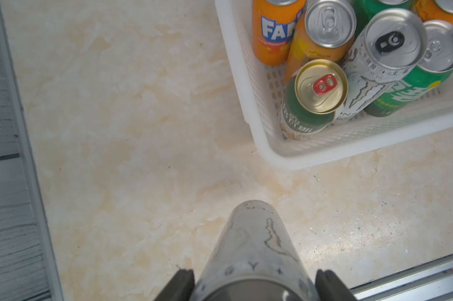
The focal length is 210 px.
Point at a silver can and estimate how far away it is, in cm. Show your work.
Location: (388, 50)
Endpoints: (352, 46), (393, 82)
Size in the image = sqrt((393 - 352)^2 + (82 - 46)^2) = 55 px
Actual size ≈ 4.9 cm
Distance from the camera = focal length * actual size / size in the image = 210 * 4.9 / 55 = 18.7 cm
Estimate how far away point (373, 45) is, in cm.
18.5
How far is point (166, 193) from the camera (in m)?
0.326
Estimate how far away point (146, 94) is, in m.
0.339
